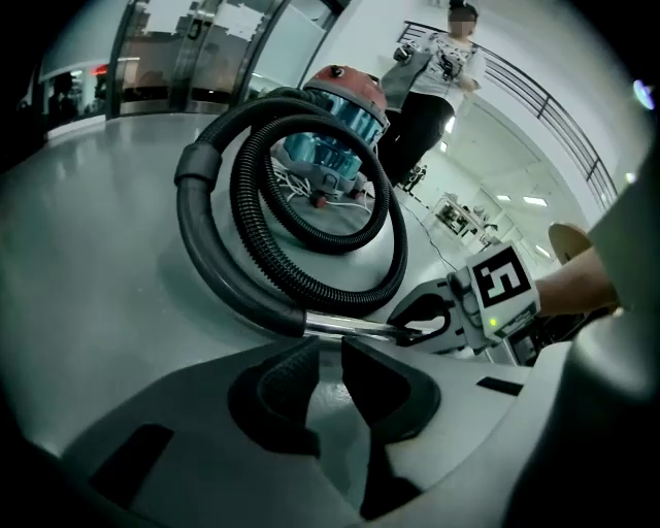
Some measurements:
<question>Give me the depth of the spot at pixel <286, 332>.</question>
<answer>I'd estimate 16.9 cm.</answer>
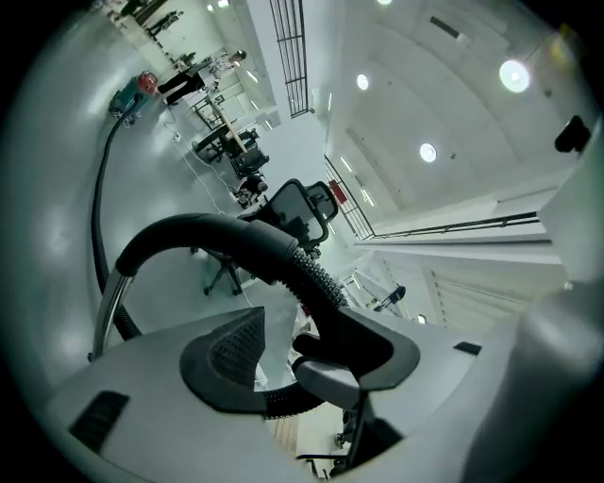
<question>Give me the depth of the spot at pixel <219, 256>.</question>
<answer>I'd estimate 124.1 cm.</answer>
